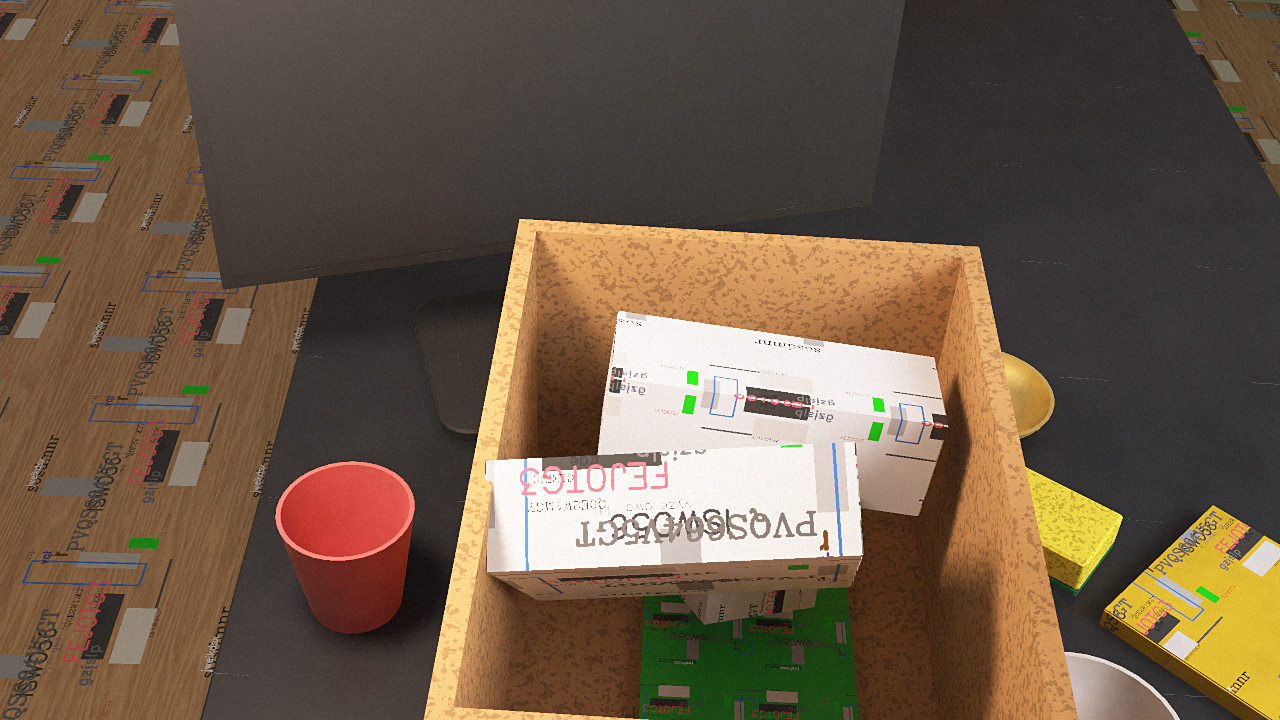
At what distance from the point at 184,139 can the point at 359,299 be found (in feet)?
5.170

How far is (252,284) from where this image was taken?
42.99 inches

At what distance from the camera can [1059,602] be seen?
1.040m

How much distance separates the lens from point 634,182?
44.30 inches

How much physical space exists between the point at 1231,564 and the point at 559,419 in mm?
483

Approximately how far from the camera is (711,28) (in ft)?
3.472

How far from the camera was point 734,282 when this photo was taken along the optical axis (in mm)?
992

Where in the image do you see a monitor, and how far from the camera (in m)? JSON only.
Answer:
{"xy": [517, 133], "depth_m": 1.070}

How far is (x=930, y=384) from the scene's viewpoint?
3.040 ft

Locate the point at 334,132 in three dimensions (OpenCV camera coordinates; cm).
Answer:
(-20.9, -15.6, 103.0)

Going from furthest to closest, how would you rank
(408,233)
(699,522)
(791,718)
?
(408,233)
(791,718)
(699,522)

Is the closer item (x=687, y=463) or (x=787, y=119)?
(x=687, y=463)

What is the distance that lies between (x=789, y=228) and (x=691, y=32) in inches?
13.64

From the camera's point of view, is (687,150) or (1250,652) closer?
(1250,652)

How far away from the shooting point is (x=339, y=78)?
3.298 ft

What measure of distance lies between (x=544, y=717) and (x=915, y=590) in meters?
0.424

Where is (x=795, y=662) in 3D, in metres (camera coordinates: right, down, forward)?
(0.100, 0.195, 0.970)

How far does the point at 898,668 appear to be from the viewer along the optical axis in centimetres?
98.7
